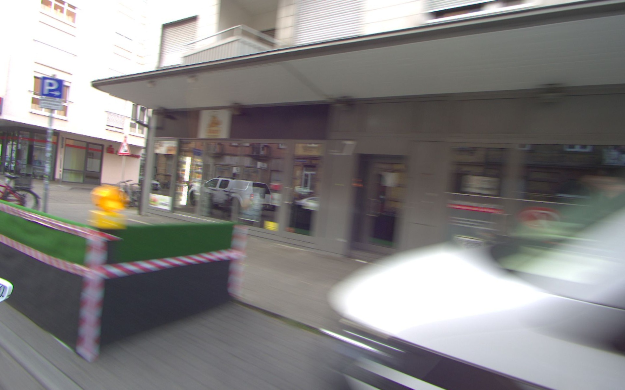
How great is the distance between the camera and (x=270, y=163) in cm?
1460

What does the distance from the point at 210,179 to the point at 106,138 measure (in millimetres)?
16824

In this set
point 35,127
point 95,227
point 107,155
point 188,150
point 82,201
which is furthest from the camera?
point 107,155

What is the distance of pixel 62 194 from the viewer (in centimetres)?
1595

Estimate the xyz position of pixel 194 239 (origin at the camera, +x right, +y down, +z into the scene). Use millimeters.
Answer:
(-2839, 824, 7649)

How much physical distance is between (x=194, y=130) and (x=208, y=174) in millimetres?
1357

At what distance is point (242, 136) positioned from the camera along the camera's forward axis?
28.3 ft

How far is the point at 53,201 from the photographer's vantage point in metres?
12.9

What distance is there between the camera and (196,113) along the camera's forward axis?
9.68m

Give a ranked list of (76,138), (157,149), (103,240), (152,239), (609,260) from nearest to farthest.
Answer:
(609,260)
(103,240)
(152,239)
(157,149)
(76,138)

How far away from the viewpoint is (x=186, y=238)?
7639 mm

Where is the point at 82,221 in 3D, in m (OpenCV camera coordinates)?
(-6.11, 0.45, 8.48)

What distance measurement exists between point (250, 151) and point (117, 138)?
13.5 m

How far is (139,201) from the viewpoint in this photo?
12.5 metres

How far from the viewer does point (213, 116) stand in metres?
9.29

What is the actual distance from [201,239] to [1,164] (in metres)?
29.8

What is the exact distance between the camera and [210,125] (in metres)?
9.32

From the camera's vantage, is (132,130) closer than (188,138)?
No

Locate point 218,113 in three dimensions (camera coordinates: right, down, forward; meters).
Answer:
(-2.73, -2.48, 9.16)

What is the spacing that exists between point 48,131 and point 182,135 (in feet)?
56.7

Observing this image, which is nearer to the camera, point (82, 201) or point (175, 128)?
point (175, 128)

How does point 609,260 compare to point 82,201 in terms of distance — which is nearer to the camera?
point 609,260

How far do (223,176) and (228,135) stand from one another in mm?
4812
